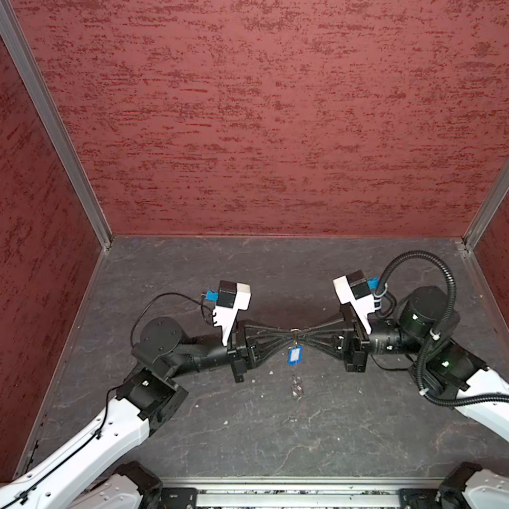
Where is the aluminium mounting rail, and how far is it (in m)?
(228, 507), 0.771 m
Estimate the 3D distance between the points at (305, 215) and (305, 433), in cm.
64.4
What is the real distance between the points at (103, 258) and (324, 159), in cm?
76.5
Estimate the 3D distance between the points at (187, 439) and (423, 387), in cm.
54.1
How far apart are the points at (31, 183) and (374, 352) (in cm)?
85.1
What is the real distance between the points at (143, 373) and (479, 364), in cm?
49.7
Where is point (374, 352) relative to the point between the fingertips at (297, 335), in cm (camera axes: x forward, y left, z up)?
-1.5, -11.9, -2.5
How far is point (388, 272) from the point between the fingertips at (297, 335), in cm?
17.9
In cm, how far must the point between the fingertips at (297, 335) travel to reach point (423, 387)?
19.9
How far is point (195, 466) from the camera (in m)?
0.810
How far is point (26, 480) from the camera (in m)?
0.439
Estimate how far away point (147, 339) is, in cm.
52.3
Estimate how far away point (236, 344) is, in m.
0.557
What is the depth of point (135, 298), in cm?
109.0
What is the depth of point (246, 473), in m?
0.801
